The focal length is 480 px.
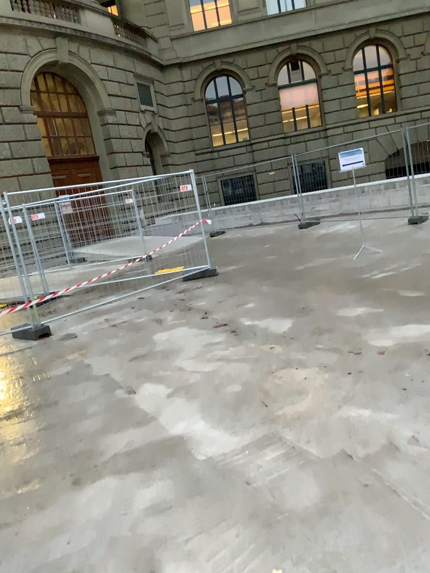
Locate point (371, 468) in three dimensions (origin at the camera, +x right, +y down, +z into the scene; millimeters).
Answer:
(774, 921, 2332)

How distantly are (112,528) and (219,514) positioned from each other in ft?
1.67

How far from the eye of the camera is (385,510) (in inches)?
79.7

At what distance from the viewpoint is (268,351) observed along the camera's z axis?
429cm

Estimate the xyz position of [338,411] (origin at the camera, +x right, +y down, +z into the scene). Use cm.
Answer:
(77, 82, 296)

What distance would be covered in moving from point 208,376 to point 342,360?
1.09m

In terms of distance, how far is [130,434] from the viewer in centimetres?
315

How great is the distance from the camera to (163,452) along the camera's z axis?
9.32 ft

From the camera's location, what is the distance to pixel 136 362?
458 cm

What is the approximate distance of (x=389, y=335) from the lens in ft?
13.4

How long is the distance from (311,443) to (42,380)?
9.44ft

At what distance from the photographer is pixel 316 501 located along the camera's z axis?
216cm

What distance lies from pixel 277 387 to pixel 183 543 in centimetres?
161

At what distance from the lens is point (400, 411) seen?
280cm

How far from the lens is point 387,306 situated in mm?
4957

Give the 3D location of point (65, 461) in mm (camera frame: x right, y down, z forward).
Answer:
(-925, 1124, 2951)

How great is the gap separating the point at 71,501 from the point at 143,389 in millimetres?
1416
